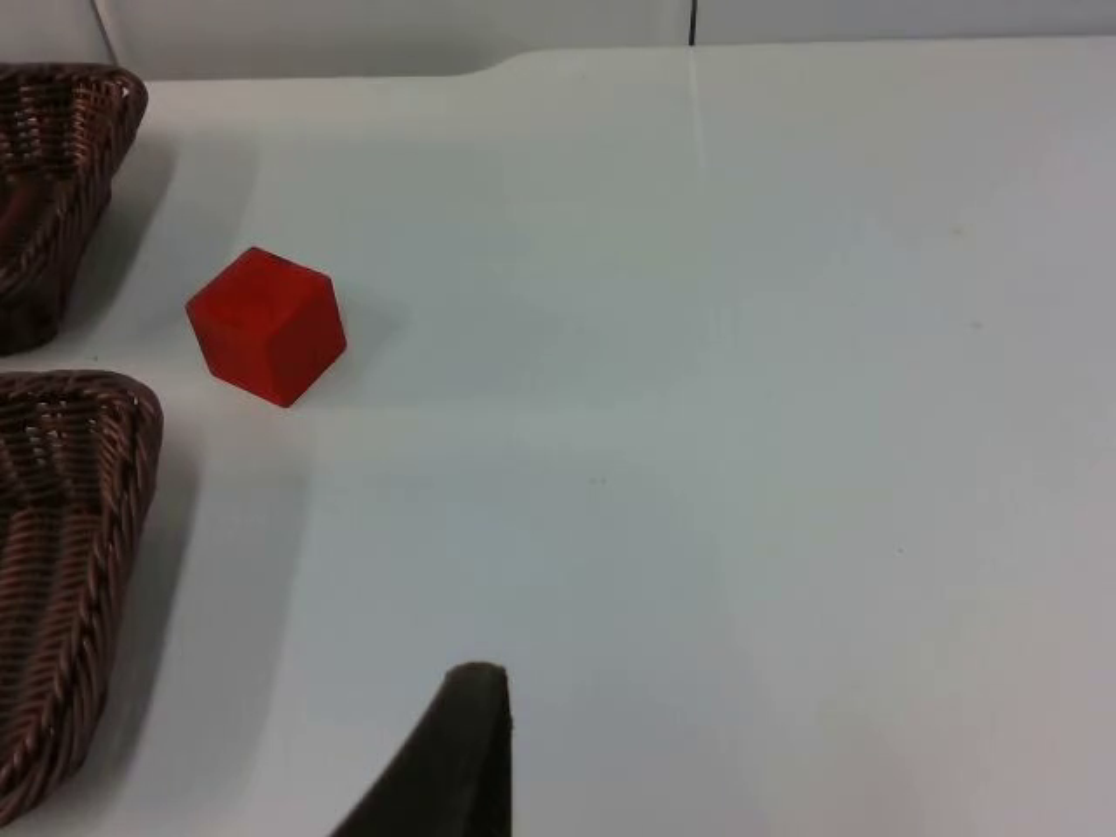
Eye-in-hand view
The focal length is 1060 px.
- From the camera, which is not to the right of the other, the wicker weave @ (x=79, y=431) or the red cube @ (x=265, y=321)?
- the wicker weave
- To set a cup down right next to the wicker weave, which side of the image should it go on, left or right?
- left
